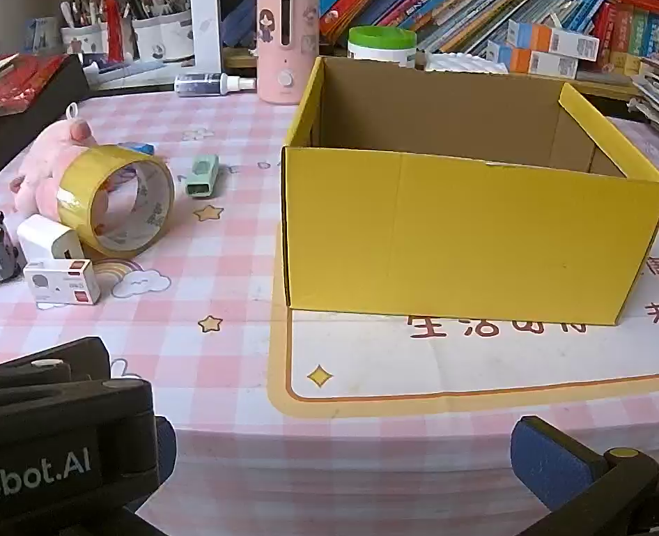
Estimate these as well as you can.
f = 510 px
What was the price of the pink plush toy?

The price of the plush toy cannot be determined from the photo.

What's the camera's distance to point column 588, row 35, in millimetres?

Roughly 720 mm from the viewpoint.

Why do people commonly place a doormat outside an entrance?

A doormat allows people to wipe dirt and moisture from their shoes before entering.

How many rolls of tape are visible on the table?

There is one roll of tape on the table.

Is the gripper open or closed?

It is open.

